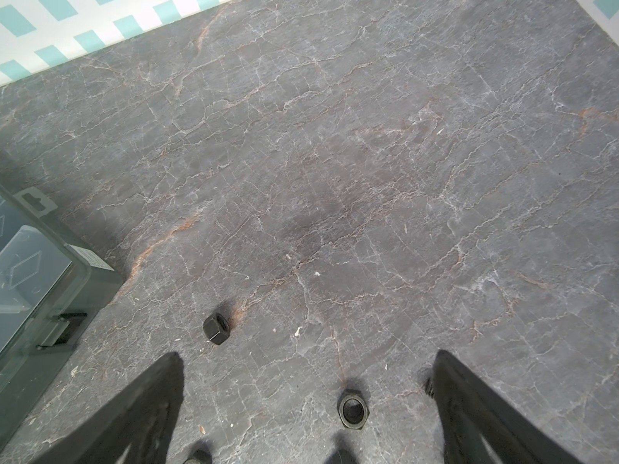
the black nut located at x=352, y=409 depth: 19 cm
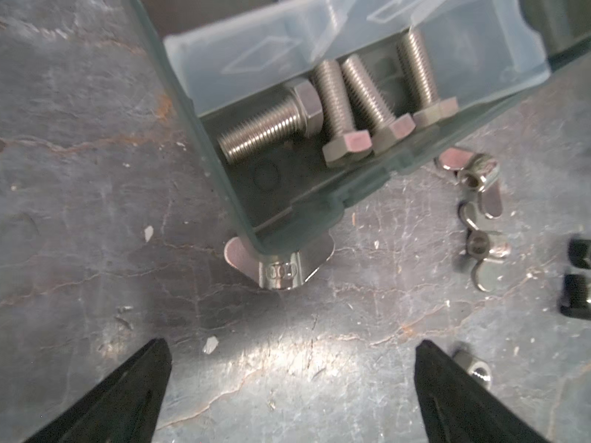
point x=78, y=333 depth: 11 cm
